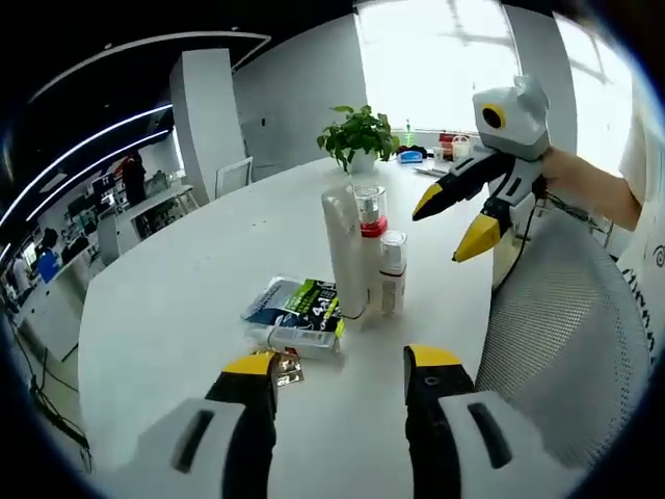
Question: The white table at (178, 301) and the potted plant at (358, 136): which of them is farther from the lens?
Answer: potted plant

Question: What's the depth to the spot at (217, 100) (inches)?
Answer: 79.5

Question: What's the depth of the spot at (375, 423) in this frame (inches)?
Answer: 6.5

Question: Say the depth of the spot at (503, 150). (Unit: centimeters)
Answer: 16.0

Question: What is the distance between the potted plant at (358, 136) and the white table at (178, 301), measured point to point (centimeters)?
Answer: 89.2

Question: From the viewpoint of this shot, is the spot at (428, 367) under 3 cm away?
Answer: No

